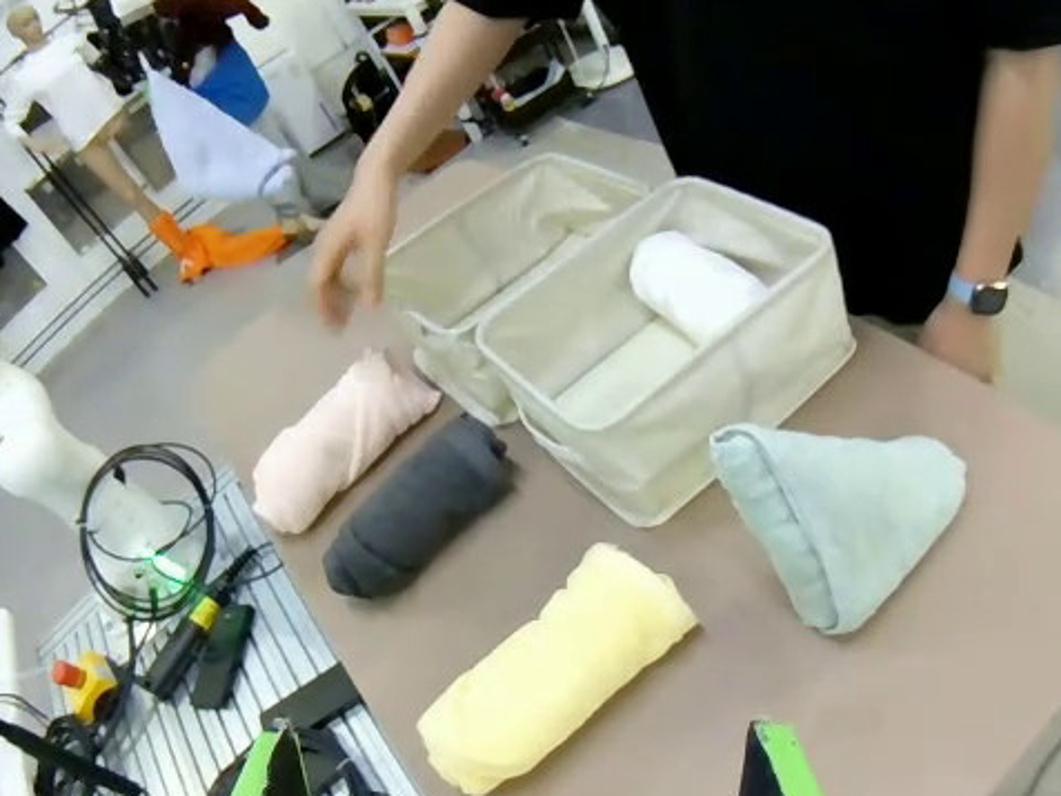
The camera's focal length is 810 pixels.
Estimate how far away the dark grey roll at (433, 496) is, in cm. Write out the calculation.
Physical span: about 21.2 cm
Edge pixels: (333, 589), (497, 438)
Span in pixels = sqrt((497 - 333)^2 + (589 - 438)^2) = 223 px
Distance from the camera = focal length * physical span / span in pixels = 810 * 21.2 / 223 = 77.0 cm
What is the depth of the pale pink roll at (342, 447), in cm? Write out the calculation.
Physical span: about 8.8 cm
Edge pixels: (309, 412), (364, 470)
Span in pixels = sqrt((364 - 309)^2 + (470 - 412)^2) = 80 px
Distance from the camera = focal length * physical span / span in pixels = 810 * 8.8 / 80 = 89.1 cm
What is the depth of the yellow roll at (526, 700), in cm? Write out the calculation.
Physical span: about 21.9 cm
Edge pixels: (445, 779), (656, 575)
Span in pixels = sqrt((656 - 445)^2 + (779 - 575)^2) = 293 px
Distance from the camera = focal length * physical span / span in pixels = 810 * 21.9 / 293 = 60.5 cm
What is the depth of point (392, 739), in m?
0.68
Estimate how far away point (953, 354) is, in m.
0.71
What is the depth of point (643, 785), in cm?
57.1
